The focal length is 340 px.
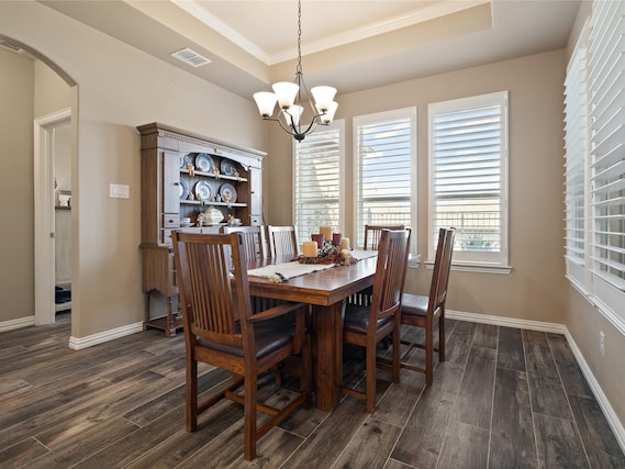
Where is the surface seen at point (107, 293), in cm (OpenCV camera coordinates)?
(-188, 54, 318)

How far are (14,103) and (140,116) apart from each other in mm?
1400

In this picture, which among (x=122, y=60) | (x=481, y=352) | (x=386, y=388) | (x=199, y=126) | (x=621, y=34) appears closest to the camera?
(x=621, y=34)

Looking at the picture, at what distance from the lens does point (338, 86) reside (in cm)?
421

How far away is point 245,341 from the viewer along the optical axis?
1.51m

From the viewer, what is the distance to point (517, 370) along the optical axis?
2.40 m

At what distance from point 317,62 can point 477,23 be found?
1.67 m

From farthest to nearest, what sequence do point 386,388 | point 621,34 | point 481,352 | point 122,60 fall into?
point 122,60 → point 481,352 → point 386,388 → point 621,34

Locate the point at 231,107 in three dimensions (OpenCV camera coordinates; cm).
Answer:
(-106, -168, 450)

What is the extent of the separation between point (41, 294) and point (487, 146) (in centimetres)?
500

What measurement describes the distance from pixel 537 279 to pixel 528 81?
2.02 meters

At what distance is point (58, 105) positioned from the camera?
3553 mm

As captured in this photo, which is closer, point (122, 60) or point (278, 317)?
point (278, 317)

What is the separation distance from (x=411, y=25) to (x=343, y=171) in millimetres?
1777

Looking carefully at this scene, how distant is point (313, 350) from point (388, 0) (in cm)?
315

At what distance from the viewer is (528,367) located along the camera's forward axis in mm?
2451

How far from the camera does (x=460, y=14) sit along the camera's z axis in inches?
120

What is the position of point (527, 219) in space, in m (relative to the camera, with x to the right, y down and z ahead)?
(2.22, -0.16, 3.40)

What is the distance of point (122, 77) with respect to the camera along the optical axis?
10.8ft

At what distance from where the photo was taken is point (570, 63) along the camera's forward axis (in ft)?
9.01

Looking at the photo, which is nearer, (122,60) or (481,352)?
(481,352)

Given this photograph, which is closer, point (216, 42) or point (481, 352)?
point (481, 352)

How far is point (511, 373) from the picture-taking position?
2.34 metres
